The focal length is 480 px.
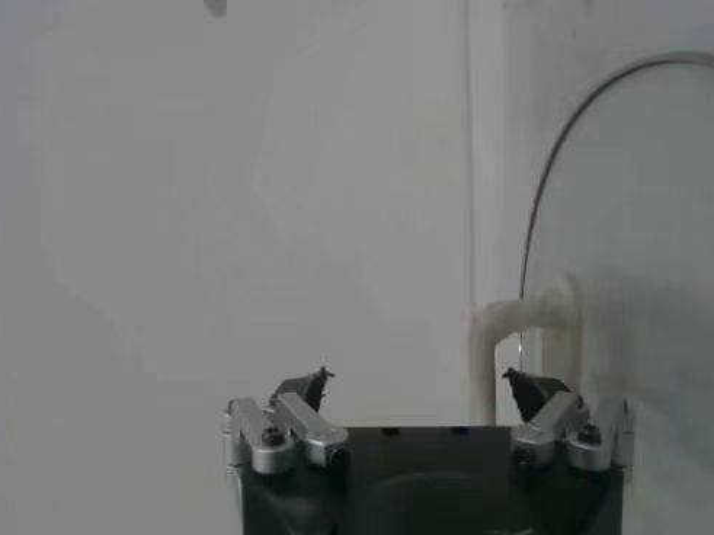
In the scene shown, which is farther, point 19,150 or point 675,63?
point 19,150

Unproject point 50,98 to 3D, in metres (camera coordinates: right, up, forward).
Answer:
(-0.330, 0.182, 0.537)

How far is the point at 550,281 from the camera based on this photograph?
0.307m

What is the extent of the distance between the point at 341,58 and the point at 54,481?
0.577m

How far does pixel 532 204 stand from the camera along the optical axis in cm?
33.7

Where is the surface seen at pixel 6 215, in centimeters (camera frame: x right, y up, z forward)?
(-38.0, 5.6, 54.5)

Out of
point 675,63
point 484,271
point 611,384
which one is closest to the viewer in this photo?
point 675,63

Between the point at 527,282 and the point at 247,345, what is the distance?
333 mm

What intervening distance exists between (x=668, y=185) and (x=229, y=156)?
0.459 meters

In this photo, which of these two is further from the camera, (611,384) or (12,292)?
(12,292)

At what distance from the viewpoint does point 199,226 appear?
548 mm

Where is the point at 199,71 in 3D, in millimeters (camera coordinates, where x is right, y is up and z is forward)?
(-171, 214, 536)

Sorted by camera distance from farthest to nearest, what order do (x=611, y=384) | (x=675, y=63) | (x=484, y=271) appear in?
(x=484, y=271) > (x=611, y=384) > (x=675, y=63)

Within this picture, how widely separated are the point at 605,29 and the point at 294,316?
1.382ft

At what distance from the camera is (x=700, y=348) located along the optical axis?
0.534 feet

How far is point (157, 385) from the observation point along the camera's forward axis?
559 millimetres

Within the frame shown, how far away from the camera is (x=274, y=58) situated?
1.759 feet

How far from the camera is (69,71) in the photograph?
53.5 cm

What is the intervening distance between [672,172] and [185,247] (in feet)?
1.601

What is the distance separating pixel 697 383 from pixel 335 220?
42.4 cm

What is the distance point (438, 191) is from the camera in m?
0.547

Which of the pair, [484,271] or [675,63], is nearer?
[675,63]

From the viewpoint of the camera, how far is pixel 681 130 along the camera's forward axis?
0.554 feet
